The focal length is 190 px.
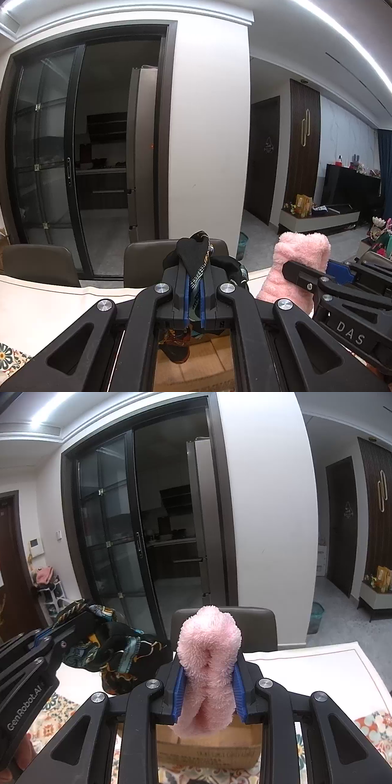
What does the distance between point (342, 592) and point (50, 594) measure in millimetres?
3958

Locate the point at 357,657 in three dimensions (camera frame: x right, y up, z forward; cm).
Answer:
(52.1, -21.8, 39.8)

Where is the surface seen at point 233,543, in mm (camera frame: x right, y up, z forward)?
(253, 307, 1218)

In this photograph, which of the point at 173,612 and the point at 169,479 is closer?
the point at 173,612

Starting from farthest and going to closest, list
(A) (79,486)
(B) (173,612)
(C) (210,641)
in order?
(B) (173,612)
(A) (79,486)
(C) (210,641)

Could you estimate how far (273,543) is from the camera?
115.4 centimetres

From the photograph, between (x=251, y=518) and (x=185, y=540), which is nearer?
(x=251, y=518)

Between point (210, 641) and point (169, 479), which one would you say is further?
point (169, 479)

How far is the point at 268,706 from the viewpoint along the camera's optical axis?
0.060m

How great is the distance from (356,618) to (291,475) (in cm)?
184.9

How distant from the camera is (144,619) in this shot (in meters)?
1.817

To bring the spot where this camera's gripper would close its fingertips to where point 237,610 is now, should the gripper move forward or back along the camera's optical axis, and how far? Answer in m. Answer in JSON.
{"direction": "forward", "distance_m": 0.491}

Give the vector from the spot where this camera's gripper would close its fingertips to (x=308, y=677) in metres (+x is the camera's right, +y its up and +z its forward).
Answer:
(0.301, -0.201, 0.278)

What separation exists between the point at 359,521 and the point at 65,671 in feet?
10.343

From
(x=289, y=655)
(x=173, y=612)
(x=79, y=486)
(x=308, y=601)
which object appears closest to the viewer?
(x=289, y=655)

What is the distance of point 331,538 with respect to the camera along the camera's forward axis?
2590mm

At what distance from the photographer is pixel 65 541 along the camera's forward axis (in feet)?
4.949

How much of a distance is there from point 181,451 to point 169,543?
5.633 ft

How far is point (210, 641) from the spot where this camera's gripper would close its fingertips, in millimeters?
39

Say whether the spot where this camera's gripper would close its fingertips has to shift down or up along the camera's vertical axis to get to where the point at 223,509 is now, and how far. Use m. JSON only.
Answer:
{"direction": "up", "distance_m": 0.567}

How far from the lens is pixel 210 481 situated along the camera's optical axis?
1244 mm

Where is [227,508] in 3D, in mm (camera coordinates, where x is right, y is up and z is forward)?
(196, 529, 1139)

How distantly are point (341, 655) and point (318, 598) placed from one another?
7.183ft

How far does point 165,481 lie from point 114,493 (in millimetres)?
2047

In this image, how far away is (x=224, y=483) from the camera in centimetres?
107.6

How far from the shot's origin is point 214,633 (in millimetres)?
91

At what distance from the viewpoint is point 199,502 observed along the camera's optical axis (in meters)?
1.390
